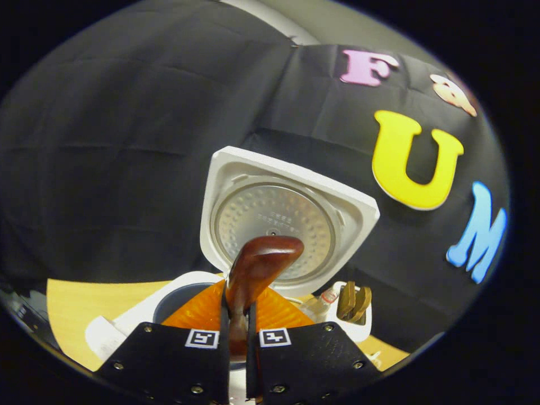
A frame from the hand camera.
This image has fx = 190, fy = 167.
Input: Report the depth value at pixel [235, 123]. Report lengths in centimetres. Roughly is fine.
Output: about 66 cm
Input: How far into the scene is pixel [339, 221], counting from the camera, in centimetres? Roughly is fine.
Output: about 21 cm
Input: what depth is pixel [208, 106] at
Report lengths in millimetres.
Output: about 656 mm
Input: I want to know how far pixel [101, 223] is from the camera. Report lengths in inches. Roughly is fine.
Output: about 25 in
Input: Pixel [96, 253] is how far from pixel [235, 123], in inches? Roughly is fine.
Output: about 44 in
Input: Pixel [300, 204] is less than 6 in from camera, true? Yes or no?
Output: no
